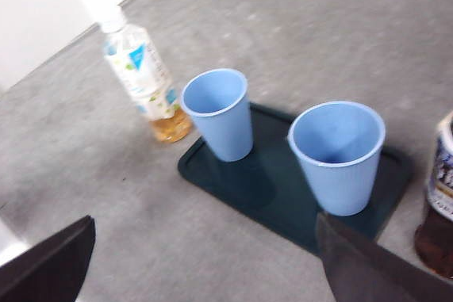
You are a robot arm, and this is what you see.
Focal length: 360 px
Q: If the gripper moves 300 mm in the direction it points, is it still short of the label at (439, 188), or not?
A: nope
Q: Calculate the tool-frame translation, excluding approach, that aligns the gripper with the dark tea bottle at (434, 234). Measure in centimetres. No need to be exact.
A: 19 to the right and 11 down
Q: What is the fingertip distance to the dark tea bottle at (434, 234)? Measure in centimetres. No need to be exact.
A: 26
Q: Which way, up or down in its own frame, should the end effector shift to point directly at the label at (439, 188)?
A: down
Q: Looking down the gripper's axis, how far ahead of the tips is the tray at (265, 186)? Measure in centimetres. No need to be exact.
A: 29
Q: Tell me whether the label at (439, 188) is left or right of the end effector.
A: right
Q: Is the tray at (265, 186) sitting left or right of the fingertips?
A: right
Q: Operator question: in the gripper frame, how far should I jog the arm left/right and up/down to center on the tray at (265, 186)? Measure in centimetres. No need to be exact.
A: 7 to the right and 14 down
